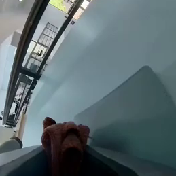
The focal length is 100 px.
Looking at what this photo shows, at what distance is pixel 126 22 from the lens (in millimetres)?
192

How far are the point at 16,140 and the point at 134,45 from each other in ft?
0.760

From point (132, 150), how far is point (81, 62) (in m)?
0.240

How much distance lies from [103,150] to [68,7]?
763.0 cm

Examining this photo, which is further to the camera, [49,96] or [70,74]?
[49,96]

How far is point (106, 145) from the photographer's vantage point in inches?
4.60

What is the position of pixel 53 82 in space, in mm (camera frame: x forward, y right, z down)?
(422, -148, -25)

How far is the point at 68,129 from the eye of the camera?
0.288ft

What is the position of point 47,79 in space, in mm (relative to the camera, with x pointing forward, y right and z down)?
(528, -217, -51)

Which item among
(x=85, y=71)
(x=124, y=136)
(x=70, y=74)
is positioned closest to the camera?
(x=124, y=136)

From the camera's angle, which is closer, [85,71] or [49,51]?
[85,71]

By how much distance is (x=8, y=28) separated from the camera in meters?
3.211

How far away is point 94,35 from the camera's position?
28.1cm

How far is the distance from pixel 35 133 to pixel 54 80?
240 mm

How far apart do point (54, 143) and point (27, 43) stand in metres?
0.797

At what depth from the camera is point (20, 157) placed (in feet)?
0.177

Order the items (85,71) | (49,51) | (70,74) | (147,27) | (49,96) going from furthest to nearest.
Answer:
(49,51) → (49,96) → (70,74) → (85,71) → (147,27)

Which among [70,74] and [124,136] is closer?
[124,136]

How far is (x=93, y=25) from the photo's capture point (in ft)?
1.047

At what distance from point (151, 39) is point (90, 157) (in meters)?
0.165

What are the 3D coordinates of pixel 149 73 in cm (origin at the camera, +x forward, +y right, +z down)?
(11.7, 7.3, -1.8)

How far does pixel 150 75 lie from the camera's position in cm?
11.5

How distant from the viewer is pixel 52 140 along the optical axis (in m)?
0.075
